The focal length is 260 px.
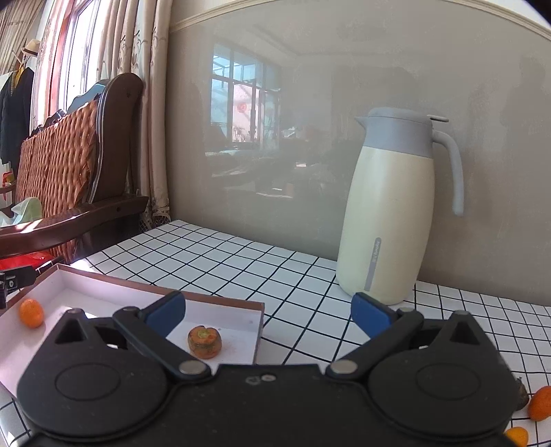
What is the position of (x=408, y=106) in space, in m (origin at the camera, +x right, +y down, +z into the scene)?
(0.238, -0.221, 0.356)

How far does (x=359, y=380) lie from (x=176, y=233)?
0.561 metres

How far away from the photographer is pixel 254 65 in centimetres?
46.1

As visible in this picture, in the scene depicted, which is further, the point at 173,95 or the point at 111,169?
the point at 173,95

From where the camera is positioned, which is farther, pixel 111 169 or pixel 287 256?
pixel 111 169

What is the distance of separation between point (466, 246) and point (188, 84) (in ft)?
2.355

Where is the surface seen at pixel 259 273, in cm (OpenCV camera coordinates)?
(-1.8, 6.5, 42.7)

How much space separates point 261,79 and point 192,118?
0.680 ft

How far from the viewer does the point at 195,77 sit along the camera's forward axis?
0.534 metres

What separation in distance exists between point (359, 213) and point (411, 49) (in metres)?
0.326

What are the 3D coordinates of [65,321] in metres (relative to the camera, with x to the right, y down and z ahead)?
(-0.073, 0.031, 0.066)

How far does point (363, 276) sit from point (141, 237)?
46.6cm

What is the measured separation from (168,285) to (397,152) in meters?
0.379

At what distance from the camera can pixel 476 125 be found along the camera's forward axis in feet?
0.996

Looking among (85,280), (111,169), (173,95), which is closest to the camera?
(85,280)

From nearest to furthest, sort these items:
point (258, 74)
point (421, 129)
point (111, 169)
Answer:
point (421, 129), point (258, 74), point (111, 169)

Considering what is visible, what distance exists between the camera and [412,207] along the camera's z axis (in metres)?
0.293

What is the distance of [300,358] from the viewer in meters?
0.260

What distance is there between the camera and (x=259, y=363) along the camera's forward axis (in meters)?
0.250

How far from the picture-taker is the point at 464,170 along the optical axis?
34.1cm

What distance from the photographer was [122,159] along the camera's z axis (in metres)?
0.570

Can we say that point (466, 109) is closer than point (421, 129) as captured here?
No

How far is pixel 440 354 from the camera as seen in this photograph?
0.055 meters
